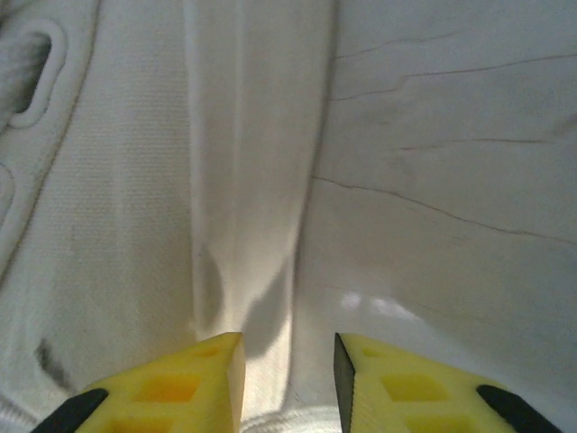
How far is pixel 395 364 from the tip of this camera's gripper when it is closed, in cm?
3.0

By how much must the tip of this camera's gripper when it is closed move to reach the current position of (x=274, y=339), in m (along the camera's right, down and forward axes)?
(-0.005, 0.009, 0.034)

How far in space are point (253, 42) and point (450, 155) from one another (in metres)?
0.058

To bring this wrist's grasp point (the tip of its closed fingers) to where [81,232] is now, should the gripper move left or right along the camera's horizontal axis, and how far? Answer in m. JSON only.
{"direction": "left", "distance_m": 0.056}

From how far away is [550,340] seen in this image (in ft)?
0.271

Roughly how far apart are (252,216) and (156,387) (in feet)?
0.178

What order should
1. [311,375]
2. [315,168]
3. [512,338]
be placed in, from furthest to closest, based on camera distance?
[311,375]
[315,168]
[512,338]

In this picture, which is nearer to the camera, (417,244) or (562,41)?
(562,41)

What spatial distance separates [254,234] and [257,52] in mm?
52

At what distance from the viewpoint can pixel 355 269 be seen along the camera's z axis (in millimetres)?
109

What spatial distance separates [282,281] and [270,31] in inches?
3.01

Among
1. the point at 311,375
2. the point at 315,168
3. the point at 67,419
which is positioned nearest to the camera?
the point at 67,419

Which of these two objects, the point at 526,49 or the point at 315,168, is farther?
the point at 315,168

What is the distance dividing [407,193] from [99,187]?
0.269 feet

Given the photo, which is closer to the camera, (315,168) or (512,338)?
(512,338)

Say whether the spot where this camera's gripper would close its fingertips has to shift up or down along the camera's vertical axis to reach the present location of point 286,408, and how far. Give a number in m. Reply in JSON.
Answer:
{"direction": "down", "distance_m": 0.042}

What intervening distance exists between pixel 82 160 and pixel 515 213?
10.9cm

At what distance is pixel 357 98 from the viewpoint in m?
0.095

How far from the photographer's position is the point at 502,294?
0.283ft

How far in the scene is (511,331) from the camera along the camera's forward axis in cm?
8.7

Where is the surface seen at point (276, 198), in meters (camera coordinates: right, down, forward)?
(-0.002, -0.006, 0.110)

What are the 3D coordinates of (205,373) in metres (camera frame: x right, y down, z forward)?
(-0.016, 0.031, 0.070)

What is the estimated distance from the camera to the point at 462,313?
0.093m

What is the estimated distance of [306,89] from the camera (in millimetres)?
99

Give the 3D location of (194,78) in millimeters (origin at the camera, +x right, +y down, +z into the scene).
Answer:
(-23, -36, 92)

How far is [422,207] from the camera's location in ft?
0.303

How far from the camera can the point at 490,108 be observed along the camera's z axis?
7.8 cm
